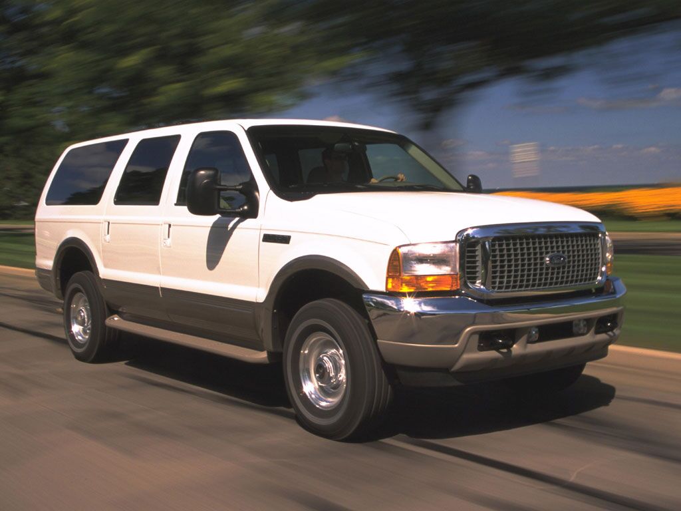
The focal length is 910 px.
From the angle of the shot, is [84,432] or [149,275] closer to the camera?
[84,432]

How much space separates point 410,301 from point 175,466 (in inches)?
60.8

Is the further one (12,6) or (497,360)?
(12,6)

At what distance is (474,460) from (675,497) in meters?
1.06

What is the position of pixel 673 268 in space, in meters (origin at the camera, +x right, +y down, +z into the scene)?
(4.14, 0.16, 11.30)

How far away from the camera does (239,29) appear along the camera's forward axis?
506 inches

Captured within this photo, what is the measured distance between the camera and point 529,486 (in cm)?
450

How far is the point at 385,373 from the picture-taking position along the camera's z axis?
520 centimetres

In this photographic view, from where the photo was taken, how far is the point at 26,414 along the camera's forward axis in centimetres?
607

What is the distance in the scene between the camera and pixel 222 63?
13188mm

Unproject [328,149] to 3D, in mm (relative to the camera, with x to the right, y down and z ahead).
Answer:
(-85, -778, 6668)

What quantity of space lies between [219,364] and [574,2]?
6.04 m

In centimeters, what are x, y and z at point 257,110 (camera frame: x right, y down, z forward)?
(-123, -214, 1344)

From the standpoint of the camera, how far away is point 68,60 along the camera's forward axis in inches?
573

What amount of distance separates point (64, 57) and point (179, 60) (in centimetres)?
224

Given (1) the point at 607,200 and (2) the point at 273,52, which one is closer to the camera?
(2) the point at 273,52

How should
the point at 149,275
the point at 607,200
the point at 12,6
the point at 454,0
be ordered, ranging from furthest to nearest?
the point at 607,200 → the point at 12,6 → the point at 454,0 → the point at 149,275

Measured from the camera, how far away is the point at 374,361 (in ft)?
16.8

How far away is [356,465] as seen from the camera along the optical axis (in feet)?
16.1

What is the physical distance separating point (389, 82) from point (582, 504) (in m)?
8.73

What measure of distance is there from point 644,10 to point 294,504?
27.3 feet

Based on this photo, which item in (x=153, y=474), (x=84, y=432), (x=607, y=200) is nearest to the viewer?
(x=153, y=474)

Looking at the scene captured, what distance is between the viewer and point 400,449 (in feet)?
17.1
